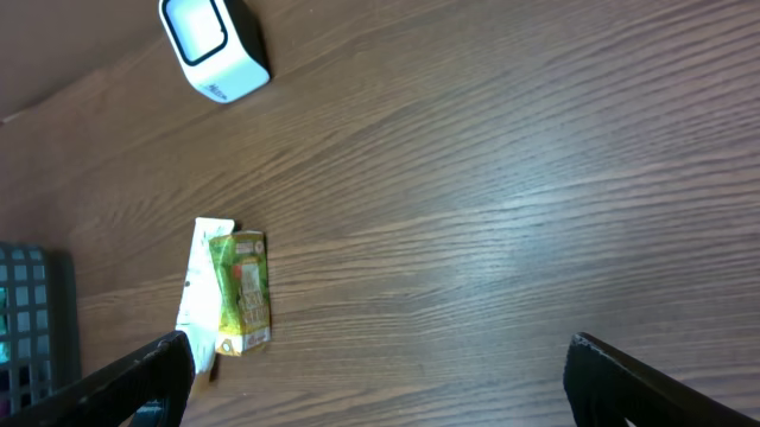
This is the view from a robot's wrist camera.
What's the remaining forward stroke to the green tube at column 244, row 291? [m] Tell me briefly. 0.279 m in the pointing direction.
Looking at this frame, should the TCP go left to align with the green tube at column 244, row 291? Yep.
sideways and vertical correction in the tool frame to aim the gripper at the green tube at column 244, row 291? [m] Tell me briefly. Move 0.149 m left and 0.187 m down.
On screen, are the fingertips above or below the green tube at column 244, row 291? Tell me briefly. In the camera image, the fingertips are below the green tube at column 244, row 291.
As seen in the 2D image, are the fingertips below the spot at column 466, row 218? Yep.
